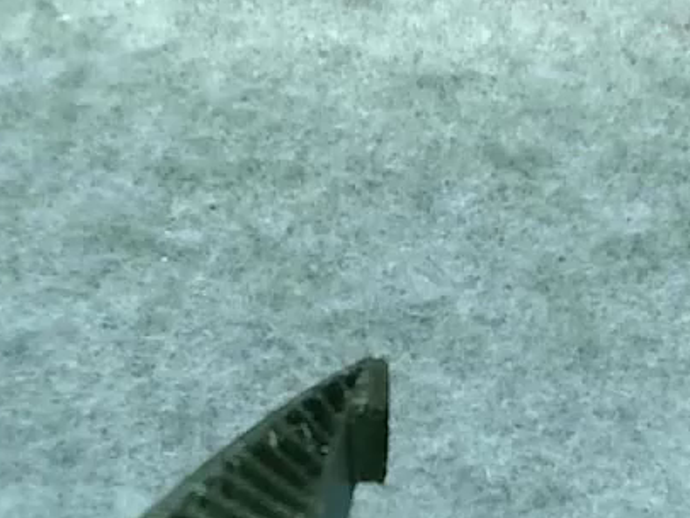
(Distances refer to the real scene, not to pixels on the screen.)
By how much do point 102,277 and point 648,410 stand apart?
0.349 ft

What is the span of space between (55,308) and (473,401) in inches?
3.18

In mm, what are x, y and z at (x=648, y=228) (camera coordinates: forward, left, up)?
(144, -59, 6)

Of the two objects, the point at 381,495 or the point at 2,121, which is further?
the point at 2,121

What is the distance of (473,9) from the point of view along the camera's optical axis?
6.14 inches

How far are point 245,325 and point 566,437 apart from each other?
6.4cm

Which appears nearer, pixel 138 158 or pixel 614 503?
pixel 614 503

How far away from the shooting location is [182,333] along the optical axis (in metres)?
0.150

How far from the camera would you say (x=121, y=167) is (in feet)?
0.518

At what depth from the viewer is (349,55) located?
6.18 inches

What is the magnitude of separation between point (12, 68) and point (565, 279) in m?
0.118

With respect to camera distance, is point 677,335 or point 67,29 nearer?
point 677,335

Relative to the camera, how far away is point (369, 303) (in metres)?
0.147

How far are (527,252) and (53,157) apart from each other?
9.5cm

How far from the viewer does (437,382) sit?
143 millimetres

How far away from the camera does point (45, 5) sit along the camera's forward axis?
0.167 meters

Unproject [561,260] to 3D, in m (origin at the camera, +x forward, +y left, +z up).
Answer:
(0.145, -0.042, 0.000)

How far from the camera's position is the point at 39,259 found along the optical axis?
0.156 meters

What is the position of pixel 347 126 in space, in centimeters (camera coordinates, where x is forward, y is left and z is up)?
(15.4, -0.1, 2.7)

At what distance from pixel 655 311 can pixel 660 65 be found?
2.00 inches

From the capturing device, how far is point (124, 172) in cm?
15.8
